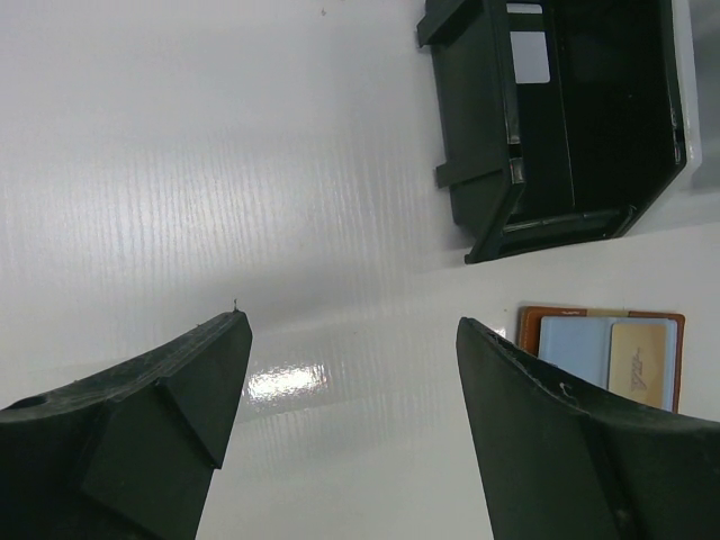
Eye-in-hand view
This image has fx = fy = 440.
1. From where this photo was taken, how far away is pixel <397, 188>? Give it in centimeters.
27.8 cm
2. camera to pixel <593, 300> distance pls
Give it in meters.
0.328 m
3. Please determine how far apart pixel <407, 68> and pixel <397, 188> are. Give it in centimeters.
7.7 cm
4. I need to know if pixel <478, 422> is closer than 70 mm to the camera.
nope
